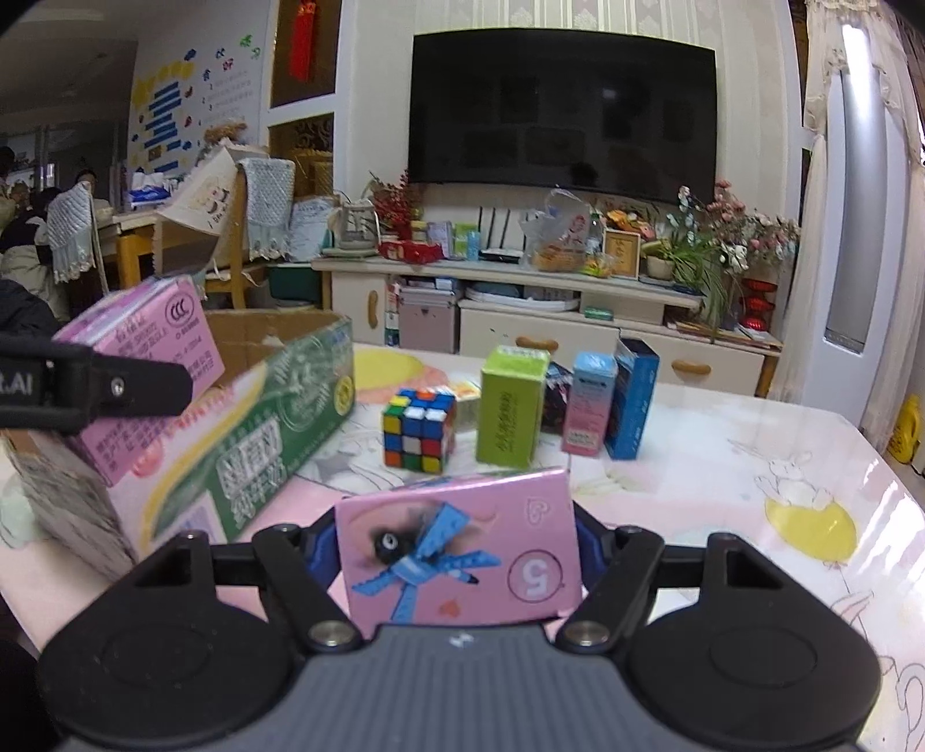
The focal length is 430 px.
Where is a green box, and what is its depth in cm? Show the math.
Location: (512, 372)
Endpoints: (480, 402), (542, 411)
Span in pixels = sqrt((542 - 480)^2 + (411 - 402)^2) = 63 px
Physical span ≈ 4.8 cm
Distance from the camera = focal length * physical span / span in pixels = 430 * 4.8 / 63 = 32.8 cm
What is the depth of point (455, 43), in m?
1.208
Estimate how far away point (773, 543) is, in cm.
25.8
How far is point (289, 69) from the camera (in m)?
1.408
